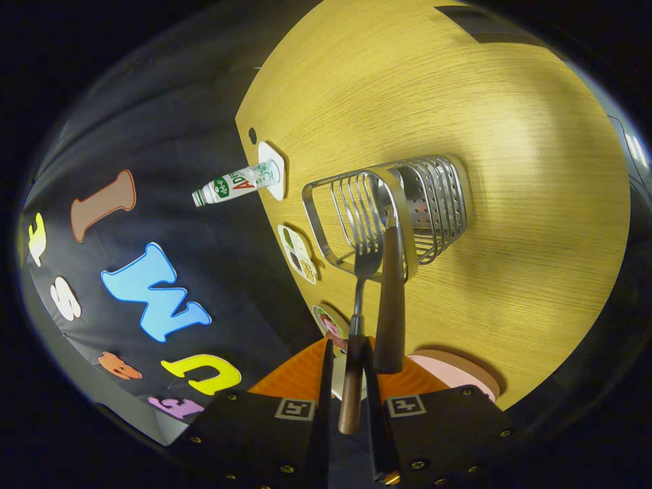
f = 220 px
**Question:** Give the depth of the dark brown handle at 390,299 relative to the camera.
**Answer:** 9.2 cm

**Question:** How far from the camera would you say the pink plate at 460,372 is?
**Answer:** 18.7 cm

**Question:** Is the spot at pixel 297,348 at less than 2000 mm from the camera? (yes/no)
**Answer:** yes

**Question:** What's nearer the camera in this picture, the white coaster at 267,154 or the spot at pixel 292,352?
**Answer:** the white coaster at 267,154

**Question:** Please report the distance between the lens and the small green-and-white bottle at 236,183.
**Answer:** 41.9 cm

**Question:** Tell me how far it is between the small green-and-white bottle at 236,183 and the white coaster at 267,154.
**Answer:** 11.7 cm

